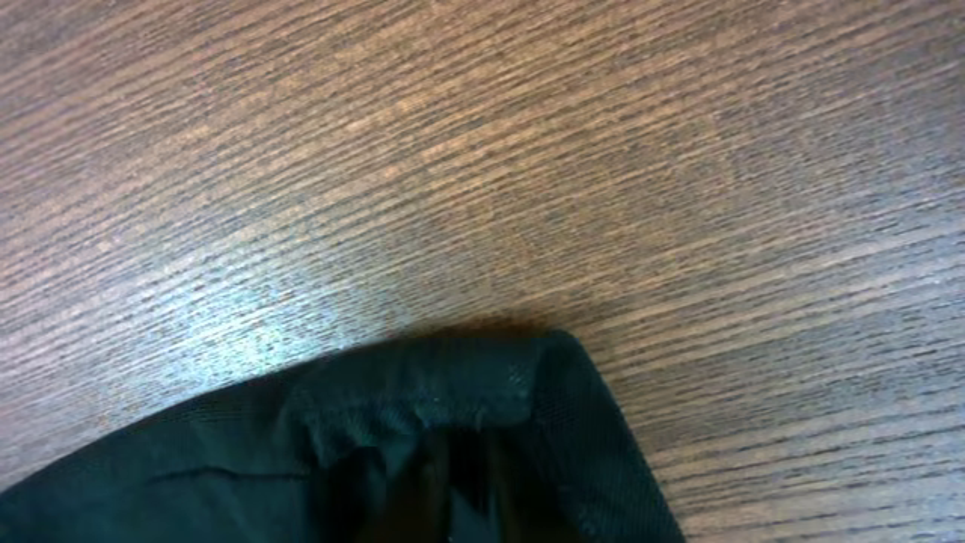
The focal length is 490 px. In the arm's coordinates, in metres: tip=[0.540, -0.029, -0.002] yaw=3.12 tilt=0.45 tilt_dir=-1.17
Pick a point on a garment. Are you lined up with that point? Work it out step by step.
Garment: at (196, 474)
Where the gripper would land: (481, 441)
Offset right in the picture ≈ -0.073 m
Offset up in the picture ≈ -0.017 m
Picture right, in the arm's axes = (cos(yaw), sin(yaw)) = (cos(3.12), sin(3.12)) = (-1.000, 0.022)
Picture up, in the arm's axes = (-sin(yaw), cos(yaw)) = (-0.022, -1.000)
Move = offset right × picture right + offset up × picture up = -0.073 × (-1.000, 0.022) + (-0.017) × (-0.022, -1.000) = (0.073, 0.015) m
Goal = tip + move = (0.540, -0.029) + (0.073, 0.015) = (0.613, -0.014) m
Distance to move = √(0.073² + 0.015²) = 0.075 m
Lined up (within 0.02 m)? 0.075 ≥ 0.02, so no
